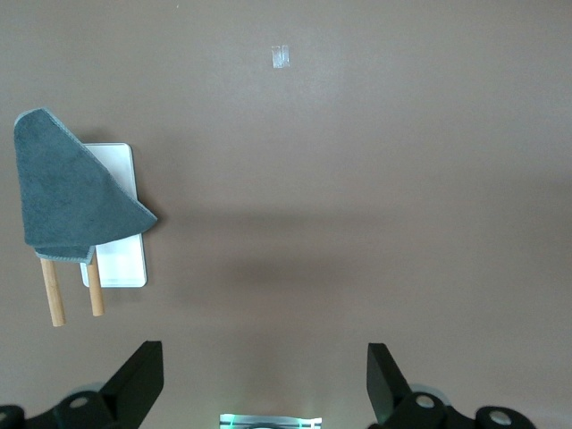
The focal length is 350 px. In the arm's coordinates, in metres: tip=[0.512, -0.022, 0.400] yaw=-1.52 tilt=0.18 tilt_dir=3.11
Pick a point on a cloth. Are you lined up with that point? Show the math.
Cloth: pixel (76, 209)
Spot straight below the gripper: (285, 190)
Offset right in the image ≈ -0.265 m
Offset up in the image ≈ 0.003 m
Image right, in the arm's axes = (cos(yaw), sin(yaw)) = (cos(-1.52), sin(-1.52)) = (0.051, -0.999)
Image up, in the arm's axes = (-sin(yaw), cos(yaw)) = (0.999, 0.051)
Move = offset right × image right + offset up × image up = -0.265 × (0.051, -0.999) + 0.003 × (0.999, 0.051) = (-0.011, 0.265) m
Goal = tip + move = (0.512, -0.022) + (-0.011, 0.265) = (0.501, 0.243) m
Distance to move = √((-0.011)² + 0.265²) = 0.265 m
Lined up (within 0.02 m)? 0.265 ≥ 0.02, so no
